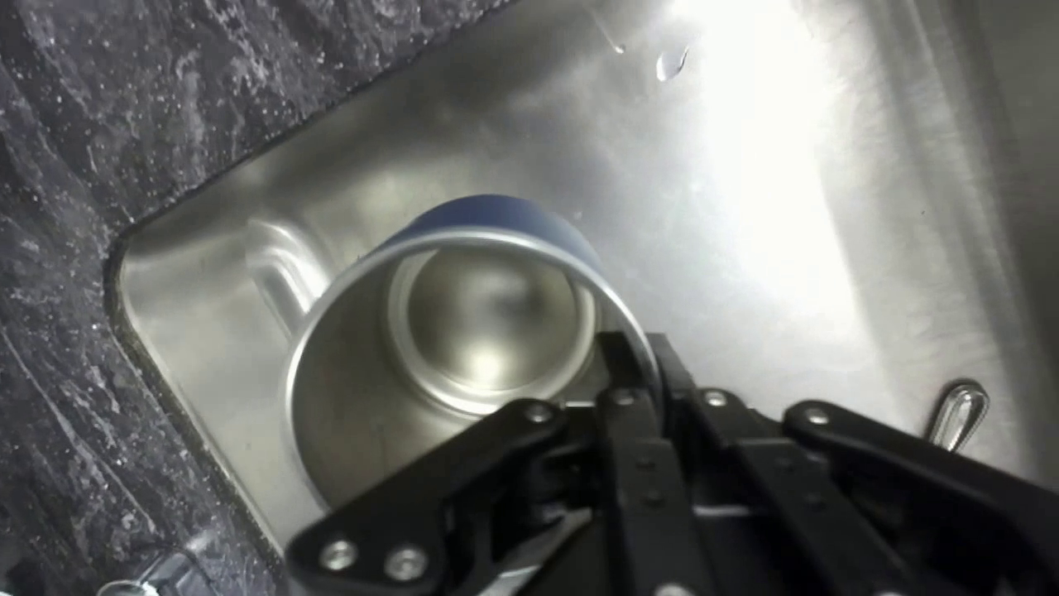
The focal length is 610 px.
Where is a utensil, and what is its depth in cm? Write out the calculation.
Position in the image: (959, 414)
Endpoints: (938, 405), (978, 425)
Span in pixels = √((978 - 938)² + (425 - 405)²) = 45 px
Physical span ≈ 2.5 cm
Depth = focal length · physical span / span in pixels = 610 · 2.5 / 45 = 33.9 cm
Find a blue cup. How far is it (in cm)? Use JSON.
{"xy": [472, 330], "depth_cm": 22.2}
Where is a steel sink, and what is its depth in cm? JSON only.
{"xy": [745, 330], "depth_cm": 36.6}
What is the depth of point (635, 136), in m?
0.34
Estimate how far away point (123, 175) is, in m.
0.26
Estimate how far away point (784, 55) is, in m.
0.32
